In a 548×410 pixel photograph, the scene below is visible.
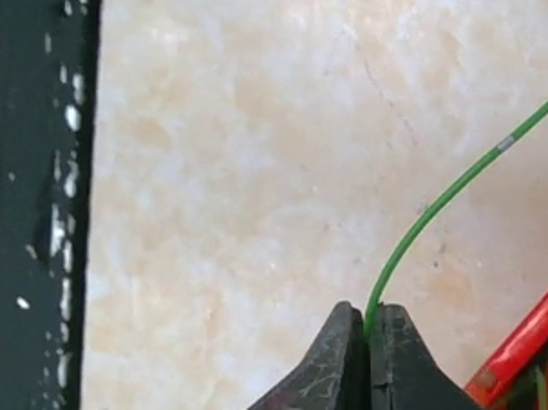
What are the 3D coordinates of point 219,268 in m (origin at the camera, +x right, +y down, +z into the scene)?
(-0.024, 0.030, 0.382)

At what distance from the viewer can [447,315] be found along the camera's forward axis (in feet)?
1.143

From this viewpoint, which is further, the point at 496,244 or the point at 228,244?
the point at 228,244

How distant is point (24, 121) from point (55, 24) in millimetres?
54

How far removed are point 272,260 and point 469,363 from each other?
10.4cm

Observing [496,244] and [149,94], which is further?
[149,94]

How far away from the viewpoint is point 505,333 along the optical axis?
0.340 meters

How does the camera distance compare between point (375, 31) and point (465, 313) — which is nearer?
point (465, 313)

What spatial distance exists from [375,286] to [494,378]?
0.336ft

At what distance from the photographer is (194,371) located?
0.376m

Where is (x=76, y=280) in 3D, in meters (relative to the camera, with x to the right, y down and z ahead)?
(-0.094, 0.037, 0.399)

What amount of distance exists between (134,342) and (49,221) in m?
0.075

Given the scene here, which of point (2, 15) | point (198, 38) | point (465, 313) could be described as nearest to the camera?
point (465, 313)

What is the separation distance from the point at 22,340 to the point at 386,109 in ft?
0.680

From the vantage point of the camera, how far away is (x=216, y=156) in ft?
1.286

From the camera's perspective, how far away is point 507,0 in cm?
36.6

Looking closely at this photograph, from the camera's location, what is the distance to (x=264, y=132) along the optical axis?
0.387 metres

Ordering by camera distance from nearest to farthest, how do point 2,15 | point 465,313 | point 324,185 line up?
point 465,313, point 324,185, point 2,15

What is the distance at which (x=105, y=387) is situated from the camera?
38.6cm

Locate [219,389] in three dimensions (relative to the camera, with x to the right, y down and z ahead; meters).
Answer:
(-0.024, 0.086, 0.371)

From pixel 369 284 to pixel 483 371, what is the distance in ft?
0.330

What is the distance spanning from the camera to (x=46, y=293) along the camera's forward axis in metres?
0.400

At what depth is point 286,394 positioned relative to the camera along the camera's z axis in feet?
0.321
